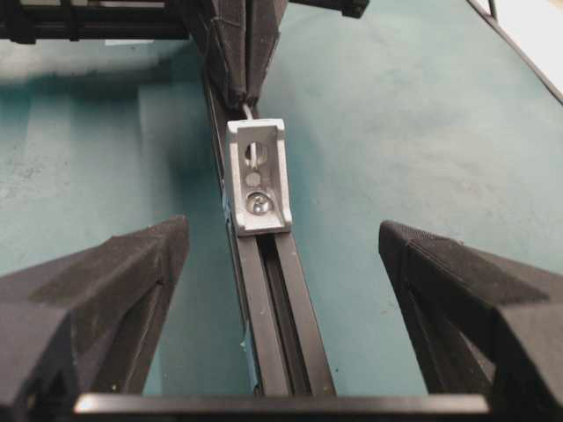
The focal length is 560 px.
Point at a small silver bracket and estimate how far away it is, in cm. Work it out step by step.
Position in the image: (257, 170)
Edge pixels: (252, 120), (261, 233)
Apparent span = √((261 − 252)² + (233 − 120)²) = 113 px
Real span ≈ 3.8 cm
Distance = focal length × real span ÷ apparent span = 560 × 3.8 ÷ 113 = 18.8 cm
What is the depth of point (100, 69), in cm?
30.9
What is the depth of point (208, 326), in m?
0.201
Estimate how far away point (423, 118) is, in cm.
30.1
